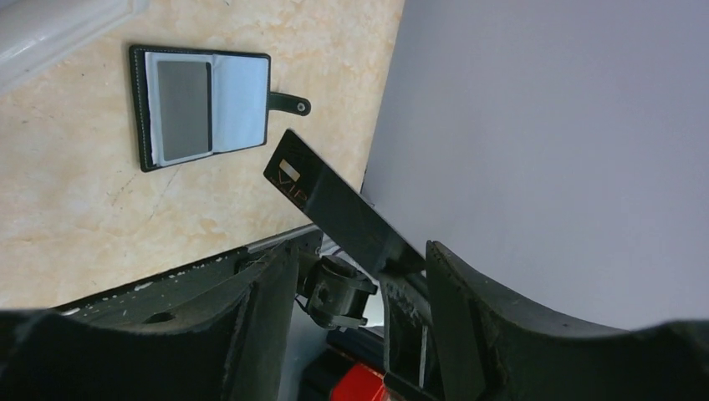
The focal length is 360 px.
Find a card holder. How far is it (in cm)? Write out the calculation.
Position in the image: (205, 99)
Edges: (216, 51), (227, 152)
Size in the image = sqrt((227 - 216)^2 + (152 - 51)^2) = 102 px
Physical size ≈ 9.9 cm
Depth = focal length * physical size / size in the image = 360 * 9.9 / 102 = 34.9 cm
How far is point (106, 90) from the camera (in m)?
0.27
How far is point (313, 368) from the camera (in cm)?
78.7
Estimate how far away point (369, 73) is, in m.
0.62
